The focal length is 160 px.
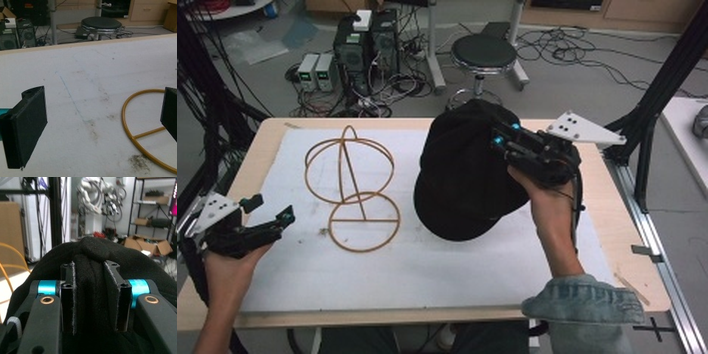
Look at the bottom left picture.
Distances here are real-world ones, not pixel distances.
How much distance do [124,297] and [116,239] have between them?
336.2 cm

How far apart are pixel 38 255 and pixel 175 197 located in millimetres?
1672

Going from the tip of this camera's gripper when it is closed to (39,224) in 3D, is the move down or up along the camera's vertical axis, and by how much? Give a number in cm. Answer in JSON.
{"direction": "up", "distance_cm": 34.7}

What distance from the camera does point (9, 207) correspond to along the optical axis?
171.2cm

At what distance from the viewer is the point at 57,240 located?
4.965ft

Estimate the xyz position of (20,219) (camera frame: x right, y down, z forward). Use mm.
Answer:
(-828, -560, 1867)

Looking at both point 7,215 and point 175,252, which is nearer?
point 7,215

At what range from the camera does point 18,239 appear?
1899 millimetres

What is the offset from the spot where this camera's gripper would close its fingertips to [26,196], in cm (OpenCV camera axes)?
(-70.7, -80.2, 166.5)

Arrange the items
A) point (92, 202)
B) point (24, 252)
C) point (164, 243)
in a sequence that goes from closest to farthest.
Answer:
point (24, 252)
point (164, 243)
point (92, 202)

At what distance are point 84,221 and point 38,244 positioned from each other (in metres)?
1.478

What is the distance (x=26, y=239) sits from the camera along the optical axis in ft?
6.604

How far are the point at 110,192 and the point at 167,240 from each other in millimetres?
1401

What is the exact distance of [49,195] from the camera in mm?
1366

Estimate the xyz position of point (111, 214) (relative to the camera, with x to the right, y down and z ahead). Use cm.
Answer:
(43.0, -100.2, 319.0)

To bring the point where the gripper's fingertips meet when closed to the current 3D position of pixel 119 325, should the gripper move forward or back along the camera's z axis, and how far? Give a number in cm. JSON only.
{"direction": "back", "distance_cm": 3.0}

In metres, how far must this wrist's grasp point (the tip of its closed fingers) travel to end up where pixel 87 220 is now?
3.255

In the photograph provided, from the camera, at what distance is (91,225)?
3.229 m

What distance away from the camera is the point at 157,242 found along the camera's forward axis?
263.9 centimetres

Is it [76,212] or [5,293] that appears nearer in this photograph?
[5,293]

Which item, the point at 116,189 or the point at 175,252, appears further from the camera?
the point at 116,189

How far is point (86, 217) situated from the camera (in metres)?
3.229

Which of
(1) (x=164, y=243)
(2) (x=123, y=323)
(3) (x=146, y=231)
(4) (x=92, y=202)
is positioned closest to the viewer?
(2) (x=123, y=323)

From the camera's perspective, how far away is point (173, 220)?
273.9cm

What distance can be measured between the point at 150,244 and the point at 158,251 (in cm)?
15.4

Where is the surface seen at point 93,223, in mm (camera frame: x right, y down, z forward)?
(86, -835, 3183)

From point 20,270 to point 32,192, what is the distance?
114.7 centimetres
